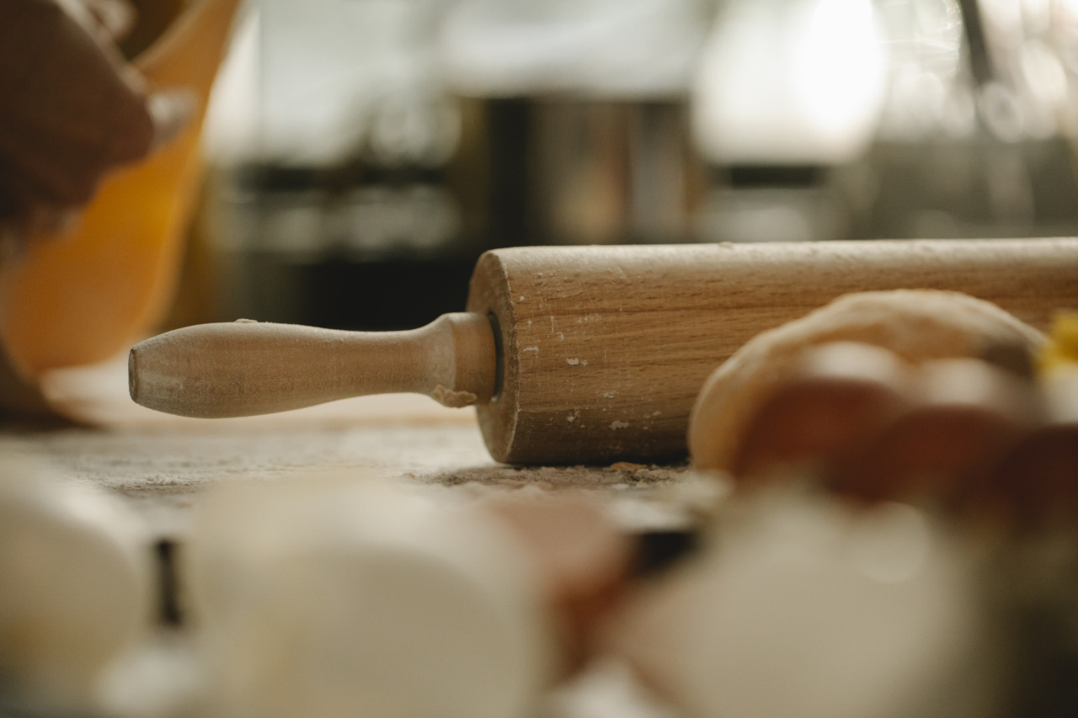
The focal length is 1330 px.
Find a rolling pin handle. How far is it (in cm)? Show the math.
Position in the image: (308, 364)
Edges: (130, 374), (496, 358)
Span in pixels = √((496 - 130)² + (374 - 358)²) = 366 px
Actual span ≈ 10.7 cm
Depth = focal length · actual span / span in pixels = 1330 · 10.7 / 366 = 38.9 cm
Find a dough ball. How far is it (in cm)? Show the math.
Position in the image: (844, 321)
Edges: (692, 412), (986, 302)
Span in pixels = √((986 - 692)² + (412 - 302)²) = 314 px
Actual span ≈ 7.5 cm
Depth = focal length · actual span / span in pixels = 1330 · 7.5 / 314 = 31.8 cm
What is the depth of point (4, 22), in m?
0.459
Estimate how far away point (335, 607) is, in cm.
22.3
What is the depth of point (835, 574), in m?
0.223
